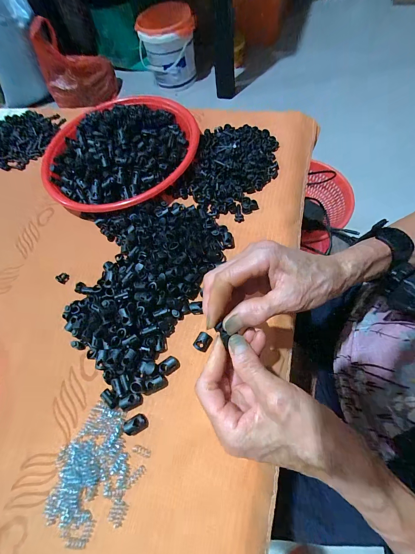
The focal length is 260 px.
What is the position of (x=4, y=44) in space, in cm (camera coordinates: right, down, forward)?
(-93.7, -107.4, 118.0)

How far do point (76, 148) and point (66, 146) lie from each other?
0.027m

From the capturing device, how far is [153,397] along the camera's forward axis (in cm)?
26.6

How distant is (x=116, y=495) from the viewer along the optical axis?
0.233 metres

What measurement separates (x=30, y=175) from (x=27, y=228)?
12.3 centimetres

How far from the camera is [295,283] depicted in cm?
20.7

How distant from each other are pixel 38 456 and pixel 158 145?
0.425 m

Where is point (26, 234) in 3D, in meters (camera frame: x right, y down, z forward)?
(-0.277, -0.065, 0.390)

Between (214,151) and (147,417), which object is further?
(214,151)

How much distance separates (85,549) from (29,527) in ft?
0.199

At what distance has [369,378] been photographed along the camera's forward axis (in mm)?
295

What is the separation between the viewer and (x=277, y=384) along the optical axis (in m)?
0.182

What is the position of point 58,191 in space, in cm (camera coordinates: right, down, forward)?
(-22.5, -12.9, 38.4)

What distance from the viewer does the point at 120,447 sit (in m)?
0.249

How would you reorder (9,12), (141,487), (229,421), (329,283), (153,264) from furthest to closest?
(9,12), (153,264), (141,487), (329,283), (229,421)

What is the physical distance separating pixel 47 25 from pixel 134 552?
5.480 ft

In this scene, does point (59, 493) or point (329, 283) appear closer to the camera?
point (329, 283)

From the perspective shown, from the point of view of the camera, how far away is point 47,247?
1.226 ft

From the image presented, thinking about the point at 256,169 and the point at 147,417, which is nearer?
the point at 147,417

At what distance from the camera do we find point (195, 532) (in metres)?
0.218

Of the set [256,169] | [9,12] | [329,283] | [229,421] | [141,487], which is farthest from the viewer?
[9,12]

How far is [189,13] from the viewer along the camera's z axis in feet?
3.863
